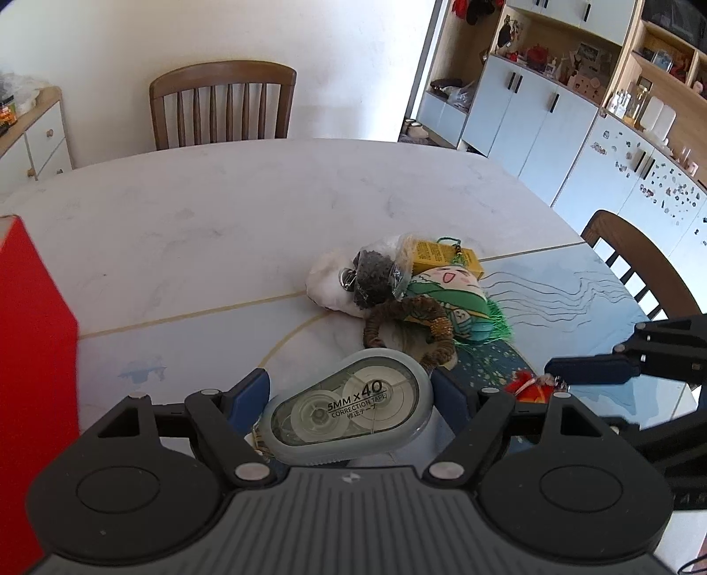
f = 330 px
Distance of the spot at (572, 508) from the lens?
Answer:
4.0 centimeters
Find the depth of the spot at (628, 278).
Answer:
55.6 centimeters
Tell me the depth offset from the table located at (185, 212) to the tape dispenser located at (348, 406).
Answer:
-17.6 centimeters
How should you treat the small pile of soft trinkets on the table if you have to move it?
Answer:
Grip the items gently and lift them slowly so that nothing gets crushed or snagged.
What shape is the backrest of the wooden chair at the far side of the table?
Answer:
It has a gently curved top rail with upright slats below it.
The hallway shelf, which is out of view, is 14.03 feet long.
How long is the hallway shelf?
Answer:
The hallway shelf is 14.03 feet long.
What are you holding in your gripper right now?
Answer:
A correction tape dispenser
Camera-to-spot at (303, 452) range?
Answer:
11.8 centimeters
